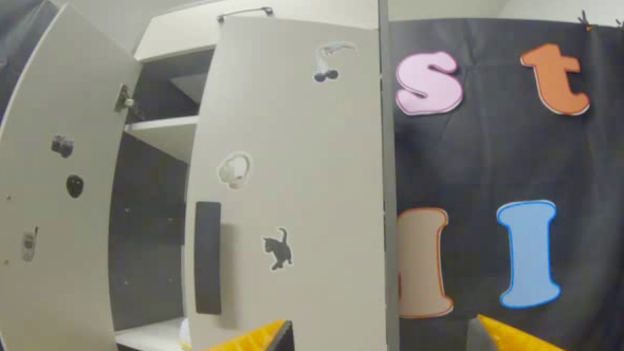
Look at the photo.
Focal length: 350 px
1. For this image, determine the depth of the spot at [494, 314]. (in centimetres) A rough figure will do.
about 70 cm
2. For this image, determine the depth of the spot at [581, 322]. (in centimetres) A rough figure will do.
about 61 cm
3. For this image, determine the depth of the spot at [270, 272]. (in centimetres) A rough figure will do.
about 44 cm
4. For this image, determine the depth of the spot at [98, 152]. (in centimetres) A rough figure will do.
about 52 cm
